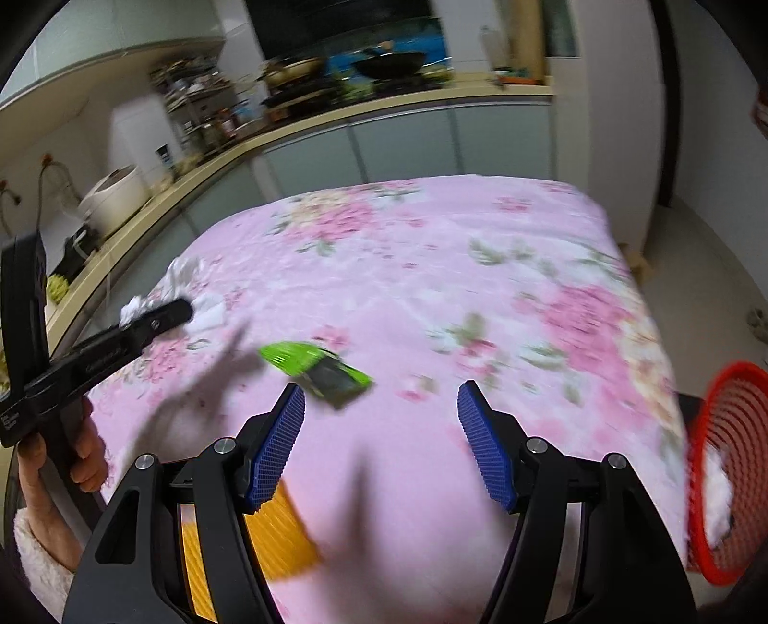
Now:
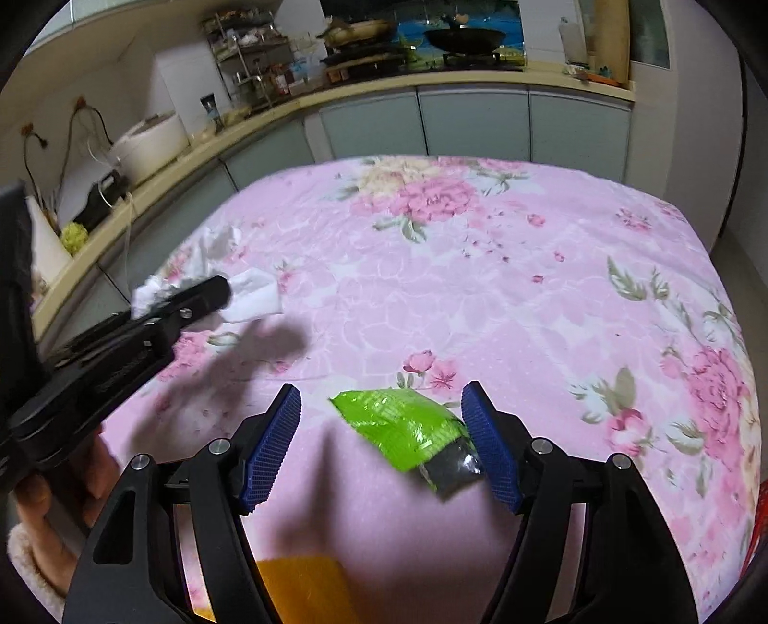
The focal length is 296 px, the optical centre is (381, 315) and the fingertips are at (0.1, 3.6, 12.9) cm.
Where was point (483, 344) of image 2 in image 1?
[366, 314]
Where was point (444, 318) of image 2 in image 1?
[340, 303]
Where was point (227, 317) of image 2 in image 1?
[189, 329]
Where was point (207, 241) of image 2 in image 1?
[176, 270]
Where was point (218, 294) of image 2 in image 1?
[181, 312]
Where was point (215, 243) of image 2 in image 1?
[182, 271]
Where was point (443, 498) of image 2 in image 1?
[336, 408]
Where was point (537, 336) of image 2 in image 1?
[404, 303]
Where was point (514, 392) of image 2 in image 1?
[384, 341]
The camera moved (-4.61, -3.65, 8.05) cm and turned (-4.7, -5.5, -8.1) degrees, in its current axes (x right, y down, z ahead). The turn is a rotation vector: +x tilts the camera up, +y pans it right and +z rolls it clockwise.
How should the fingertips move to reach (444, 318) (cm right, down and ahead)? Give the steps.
In image 1: (340, 303)
Lens distortion: small
Corrected for the turn = (340, 303) rotated by (4.7, 5.5, 8.1) degrees = (372, 275)
Shift in x = 372 - 444 = -72 px
Pixels from centre = 372 - 381 = -9 px
Depth = (focal length · move right - pixels from centre · move ahead) / shift = (296 · (-4.61) - (-9) · 8.05) / (-72) = (-1364.56 - (-72.45)) / (-72) = -1292.11 / (-72) = 17.9 cm
Right of the camera = (x - centre x) · depth / focal length = (444 - 381) · 17.9 / 296 = 3.8 cm
Down from the camera = (y - centre y) · depth / focal length = (318 - 315) · 17.9 / 296 = 0.2 cm
Offset = (right, down, depth) - fingertips = (3.8, 0.2, 17.9) - (0.1, 3.6, 12.9) = (3.7, -3.4, 5.0) cm
Between the fingers? no
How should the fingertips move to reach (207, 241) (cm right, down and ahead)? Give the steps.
In image 1: (176, 270)
Lens distortion: too large to triangulate
Estimated depth ≈ 15.6 cm
Right of the camera ≈ -10.7 cm
Down from the camera ≈ -4.6 cm
Offset = (right, down, depth) - fingertips = (-10.7, -4.6, 15.6) - (0.1, 3.6, 12.9) = (-10.8, -8.2, 2.7) cm
Between the fingers? no
